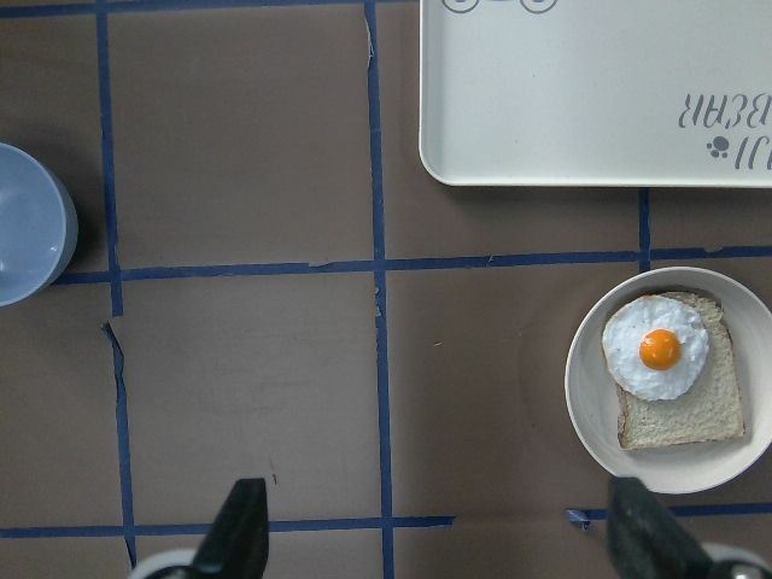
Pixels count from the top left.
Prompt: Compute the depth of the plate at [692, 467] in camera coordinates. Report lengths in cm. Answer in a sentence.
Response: Its depth is about 50.3 centimetres.

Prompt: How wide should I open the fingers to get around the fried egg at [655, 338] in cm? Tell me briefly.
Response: About 9.2 centimetres across.

